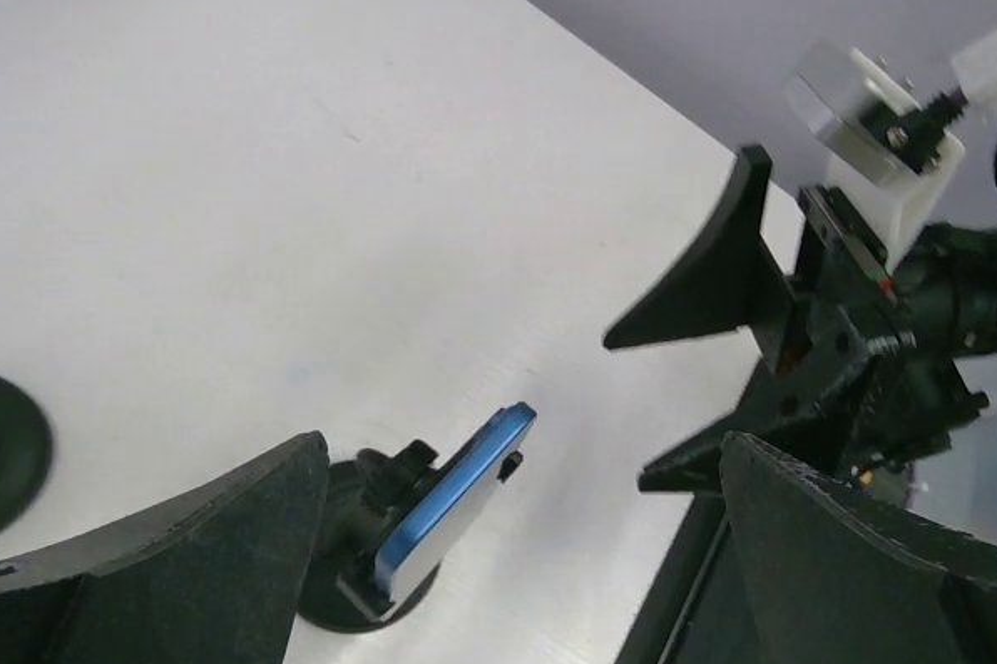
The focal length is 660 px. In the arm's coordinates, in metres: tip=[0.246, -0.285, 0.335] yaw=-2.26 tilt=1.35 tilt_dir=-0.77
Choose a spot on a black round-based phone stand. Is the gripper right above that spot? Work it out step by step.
Black round-based phone stand: at (19, 423)
Going straight down, the gripper lands at: (449, 519)
Error right in the picture: about -0.216 m
Error up in the picture: about 0.090 m
Picture right, in the arm's axes = (cos(yaw), sin(yaw)) = (cos(-2.26), sin(-2.26)) = (-0.636, -0.772)
Picture up, in the arm's axes = (-sin(yaw), cos(yaw)) = (0.772, -0.636)
Move = error right * picture right + error up * picture up = -0.216 * (-0.636, -0.772) + 0.090 * (0.772, -0.636) = (0.207, 0.110) m
Goal = tip + move = (0.246, -0.285) + (0.207, 0.110) = (0.453, -0.175) m
Length of the move = sqrt(0.207^2 + 0.110^2) = 0.234 m
Lined up (within 0.02 m)? 0.234 >= 0.02, so no
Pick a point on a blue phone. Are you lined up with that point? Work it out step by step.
Blue phone: at (487, 460)
Going straight down, the gripper lands at: (449, 519)
Error right in the picture: about 0.012 m
Error up in the picture: about 0.022 m
Picture right, in the arm's axes = (cos(yaw), sin(yaw)) = (cos(-2.26), sin(-2.26)) = (-0.636, -0.772)
Picture up, in the arm's axes = (-sin(yaw), cos(yaw)) = (0.772, -0.636)
Move = error right * picture right + error up * picture up = 0.012 * (-0.636, -0.772) + 0.022 * (0.772, -0.636) = (0.009, -0.023) m
Goal = tip + move = (0.246, -0.285) + (0.009, -0.023) = (0.255, -0.308) m
Length of the move = sqrt(0.009^2 + (-0.023)^2) = 0.025 m
Lined up (within 0.02 m)? 0.025 >= 0.02, so no
